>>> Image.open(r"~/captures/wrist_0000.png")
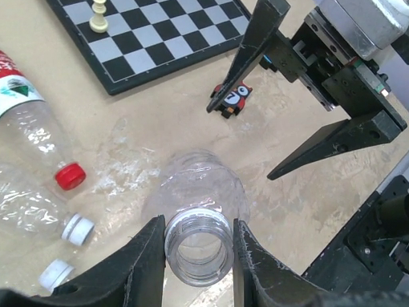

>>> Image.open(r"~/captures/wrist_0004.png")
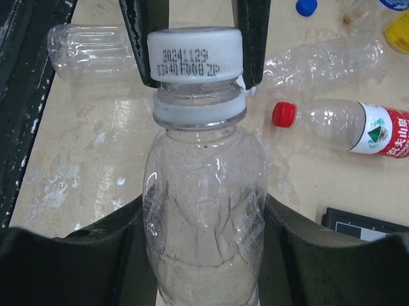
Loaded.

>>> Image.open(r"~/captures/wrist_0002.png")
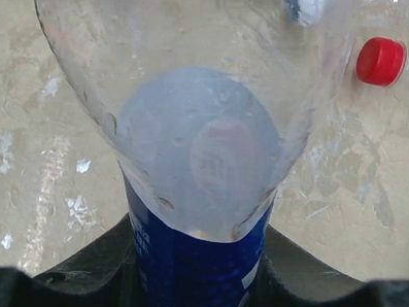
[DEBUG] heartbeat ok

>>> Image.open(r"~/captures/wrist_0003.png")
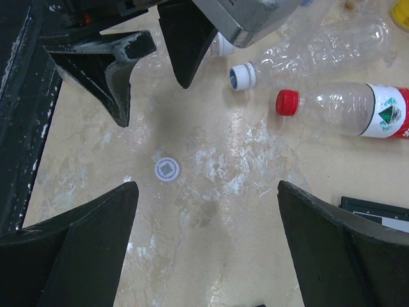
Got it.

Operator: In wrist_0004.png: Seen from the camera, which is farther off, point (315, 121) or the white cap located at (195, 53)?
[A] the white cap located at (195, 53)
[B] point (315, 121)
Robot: B
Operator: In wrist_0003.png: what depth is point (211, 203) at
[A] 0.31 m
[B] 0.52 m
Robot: A
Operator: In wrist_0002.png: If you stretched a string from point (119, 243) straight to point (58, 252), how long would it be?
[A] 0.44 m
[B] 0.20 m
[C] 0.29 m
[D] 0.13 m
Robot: B
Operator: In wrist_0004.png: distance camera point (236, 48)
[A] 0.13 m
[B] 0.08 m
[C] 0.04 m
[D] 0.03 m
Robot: B
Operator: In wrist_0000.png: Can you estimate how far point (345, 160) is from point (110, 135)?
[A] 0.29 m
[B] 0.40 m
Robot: B
